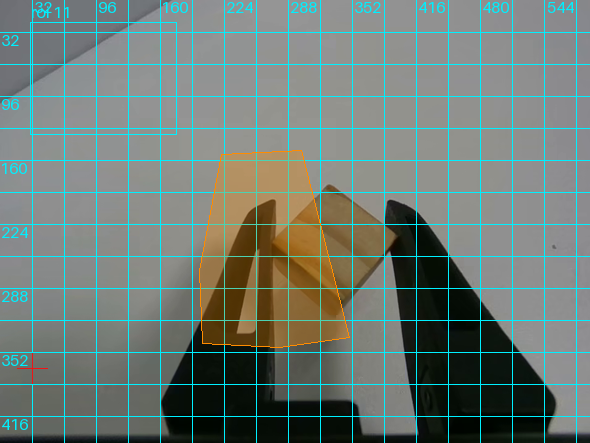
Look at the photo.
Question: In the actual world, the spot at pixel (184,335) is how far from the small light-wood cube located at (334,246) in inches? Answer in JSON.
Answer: {"estimate_in": 2.9}

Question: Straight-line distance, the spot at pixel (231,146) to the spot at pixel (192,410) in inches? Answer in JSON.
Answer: {"estimate_in": 5.3}

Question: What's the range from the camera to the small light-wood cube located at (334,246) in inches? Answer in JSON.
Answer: {"estimate_in": 4.0}

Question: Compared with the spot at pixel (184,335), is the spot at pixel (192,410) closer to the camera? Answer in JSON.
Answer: {"estimate": true}

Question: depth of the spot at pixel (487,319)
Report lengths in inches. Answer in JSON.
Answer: {"estimate_in": 2.9}

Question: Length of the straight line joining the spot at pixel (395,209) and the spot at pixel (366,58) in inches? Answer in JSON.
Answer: {"estimate_in": 4.9}

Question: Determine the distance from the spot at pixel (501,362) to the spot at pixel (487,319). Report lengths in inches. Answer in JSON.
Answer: {"estimate_in": 0.4}

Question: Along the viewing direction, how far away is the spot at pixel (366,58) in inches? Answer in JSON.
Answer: {"estimate_in": 8.1}

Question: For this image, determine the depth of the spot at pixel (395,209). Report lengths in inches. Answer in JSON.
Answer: {"estimate_in": 4.4}

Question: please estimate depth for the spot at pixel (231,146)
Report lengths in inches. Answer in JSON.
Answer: {"estimate_in": 7.1}

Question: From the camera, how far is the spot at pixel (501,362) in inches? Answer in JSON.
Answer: {"estimate_in": 2.6}

